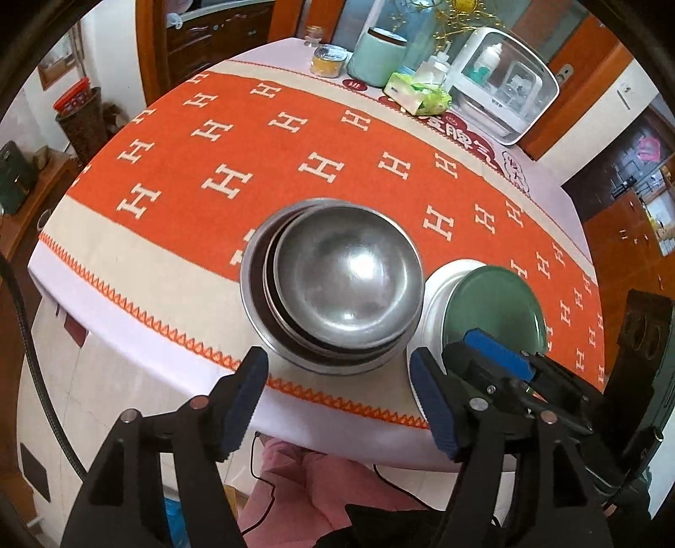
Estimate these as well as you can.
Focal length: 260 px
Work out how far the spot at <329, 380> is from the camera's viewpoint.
The spot at <329, 380> sits about 22.3cm away.
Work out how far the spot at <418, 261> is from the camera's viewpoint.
The spot at <418, 261> sits about 19.8cm away.
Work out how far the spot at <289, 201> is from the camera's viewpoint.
The spot at <289, 201> sits about 28.0cm away.
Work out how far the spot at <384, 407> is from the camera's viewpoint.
The spot at <384, 407> sits about 22.5cm away.
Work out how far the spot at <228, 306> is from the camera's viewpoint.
The spot at <228, 306> sits about 22.2cm away.
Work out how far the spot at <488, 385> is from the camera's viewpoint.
The spot at <488, 385> sits about 11.4cm away.
